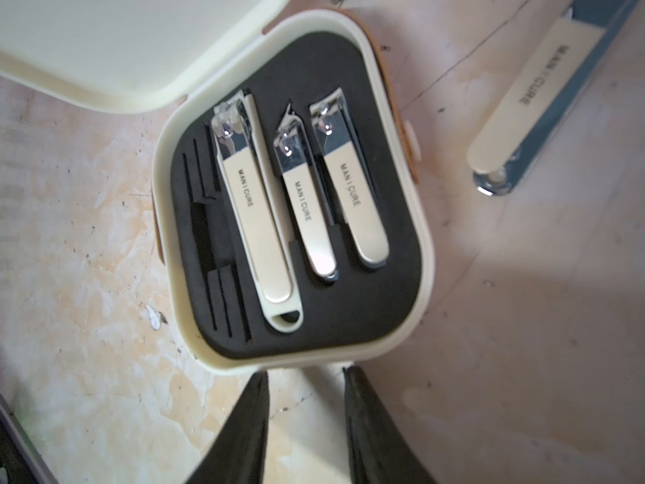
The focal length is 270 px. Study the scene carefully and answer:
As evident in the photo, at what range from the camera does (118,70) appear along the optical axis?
0.102 m

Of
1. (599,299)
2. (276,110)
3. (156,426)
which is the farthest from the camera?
(156,426)

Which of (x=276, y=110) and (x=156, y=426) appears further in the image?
(x=156, y=426)

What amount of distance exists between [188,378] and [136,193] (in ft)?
0.341

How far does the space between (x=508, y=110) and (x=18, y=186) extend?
37.1cm

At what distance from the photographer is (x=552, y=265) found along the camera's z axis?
79 millimetres

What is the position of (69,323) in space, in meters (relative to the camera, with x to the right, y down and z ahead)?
(-0.189, 0.057, 0.188)

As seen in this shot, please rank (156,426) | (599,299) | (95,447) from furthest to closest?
(95,447) → (156,426) → (599,299)

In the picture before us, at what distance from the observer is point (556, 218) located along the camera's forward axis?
0.079 metres

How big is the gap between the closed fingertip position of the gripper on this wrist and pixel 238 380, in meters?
0.042

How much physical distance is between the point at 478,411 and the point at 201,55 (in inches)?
6.31

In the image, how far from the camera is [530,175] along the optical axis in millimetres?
81

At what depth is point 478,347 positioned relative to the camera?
0.282 ft

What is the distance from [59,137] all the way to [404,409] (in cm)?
29.0

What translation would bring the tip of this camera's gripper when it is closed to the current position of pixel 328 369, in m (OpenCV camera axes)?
(0.009, -0.005, 0.009)

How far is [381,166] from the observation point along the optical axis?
0.279ft

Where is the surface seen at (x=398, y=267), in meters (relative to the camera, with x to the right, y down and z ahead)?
(0.022, 0.007, 0.084)

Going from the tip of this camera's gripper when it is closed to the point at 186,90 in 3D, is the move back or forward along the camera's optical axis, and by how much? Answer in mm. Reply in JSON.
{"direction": "forward", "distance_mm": 25}

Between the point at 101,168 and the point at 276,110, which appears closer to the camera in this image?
the point at 276,110

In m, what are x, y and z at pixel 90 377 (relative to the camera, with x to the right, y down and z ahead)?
(-0.160, 0.087, 0.174)

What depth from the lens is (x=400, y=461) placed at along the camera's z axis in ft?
0.208

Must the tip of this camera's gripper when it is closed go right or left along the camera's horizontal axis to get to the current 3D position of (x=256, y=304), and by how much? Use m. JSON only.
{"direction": "left", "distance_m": 0.018}

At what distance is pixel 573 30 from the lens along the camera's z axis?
77 mm

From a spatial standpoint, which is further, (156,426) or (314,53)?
(156,426)

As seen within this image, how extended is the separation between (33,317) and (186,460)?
0.658 feet

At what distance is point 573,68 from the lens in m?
0.077
